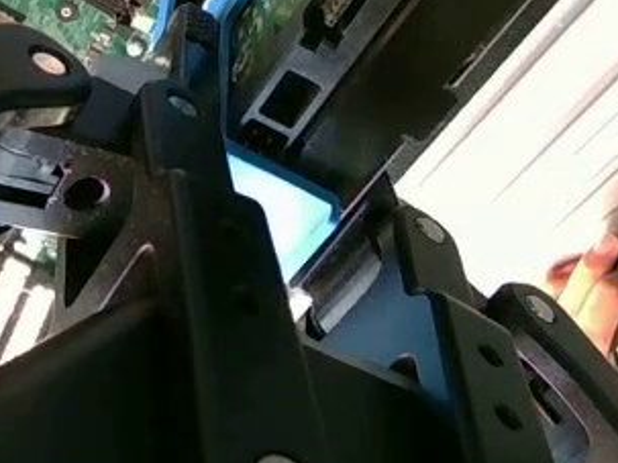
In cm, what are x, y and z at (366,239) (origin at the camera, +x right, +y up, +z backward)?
(0.9, -0.1, -13.6)

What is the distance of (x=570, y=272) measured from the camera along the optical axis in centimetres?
49.8

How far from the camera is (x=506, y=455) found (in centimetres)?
8.7

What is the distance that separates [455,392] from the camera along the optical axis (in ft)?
0.306

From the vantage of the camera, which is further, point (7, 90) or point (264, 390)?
point (7, 90)

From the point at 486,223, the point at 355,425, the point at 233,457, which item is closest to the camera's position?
the point at 233,457

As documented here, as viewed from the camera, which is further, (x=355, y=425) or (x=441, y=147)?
(x=441, y=147)

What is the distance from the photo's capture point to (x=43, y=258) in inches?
19.32

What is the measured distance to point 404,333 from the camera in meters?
0.112

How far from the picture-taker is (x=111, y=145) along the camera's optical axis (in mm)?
113

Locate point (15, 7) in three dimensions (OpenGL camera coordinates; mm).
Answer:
(-149, 114, -388)

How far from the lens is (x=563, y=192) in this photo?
47.2 centimetres

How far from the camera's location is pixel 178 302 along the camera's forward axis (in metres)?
0.080

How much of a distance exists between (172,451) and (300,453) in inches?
0.43

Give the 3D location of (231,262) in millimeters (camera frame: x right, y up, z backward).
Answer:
(-8, -3, -87)

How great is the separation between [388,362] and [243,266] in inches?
1.31

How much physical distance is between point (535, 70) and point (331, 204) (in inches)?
12.48

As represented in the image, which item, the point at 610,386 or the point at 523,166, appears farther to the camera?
the point at 523,166

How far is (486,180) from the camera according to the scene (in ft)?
1.535

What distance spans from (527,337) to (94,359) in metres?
0.069

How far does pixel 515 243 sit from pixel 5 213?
0.416 m

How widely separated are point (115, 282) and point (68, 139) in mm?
23

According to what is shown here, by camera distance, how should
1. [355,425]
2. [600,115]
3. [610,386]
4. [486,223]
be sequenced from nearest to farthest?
[355,425]
[610,386]
[600,115]
[486,223]
